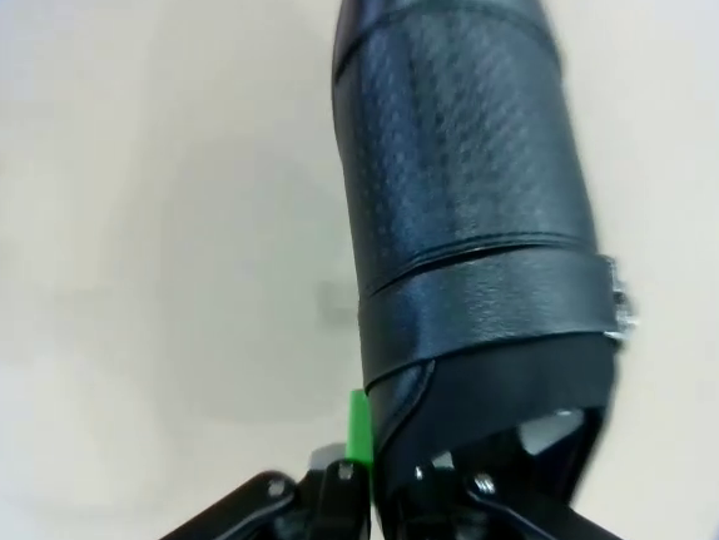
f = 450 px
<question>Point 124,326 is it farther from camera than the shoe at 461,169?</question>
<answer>Yes</answer>
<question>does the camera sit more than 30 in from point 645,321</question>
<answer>No</answer>
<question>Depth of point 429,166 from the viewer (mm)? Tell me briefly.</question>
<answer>In camera coordinates, point 429,166 has a depth of 109 mm.</answer>
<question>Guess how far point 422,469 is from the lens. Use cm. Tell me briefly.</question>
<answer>From where the picture was taken, point 422,469 is about 10.0 cm away.</answer>
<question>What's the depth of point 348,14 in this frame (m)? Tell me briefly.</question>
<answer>The camera is separated from point 348,14 by 0.123 m.</answer>
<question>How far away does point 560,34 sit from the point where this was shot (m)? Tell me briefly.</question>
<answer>Relative to the camera, point 560,34 sits at a depth of 0.233 m.</answer>
